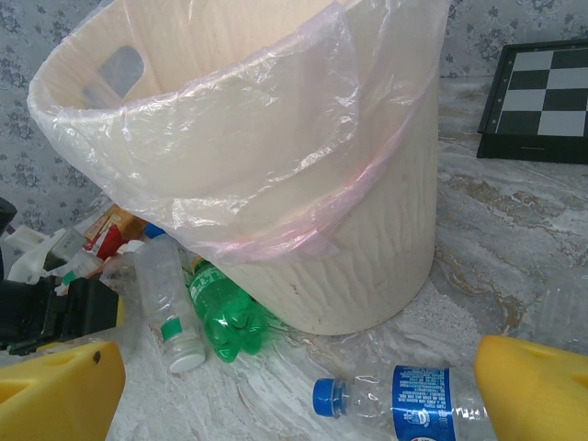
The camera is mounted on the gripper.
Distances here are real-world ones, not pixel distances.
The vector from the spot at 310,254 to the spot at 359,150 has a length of 7 cm.
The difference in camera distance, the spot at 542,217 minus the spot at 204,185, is 21 cm.
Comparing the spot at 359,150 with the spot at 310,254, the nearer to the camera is the spot at 359,150.
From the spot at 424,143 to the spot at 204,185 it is 14 cm.
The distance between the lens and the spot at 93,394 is 8 cm.
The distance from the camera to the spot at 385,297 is 32 cm.
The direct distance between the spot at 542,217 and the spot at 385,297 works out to 20 cm.
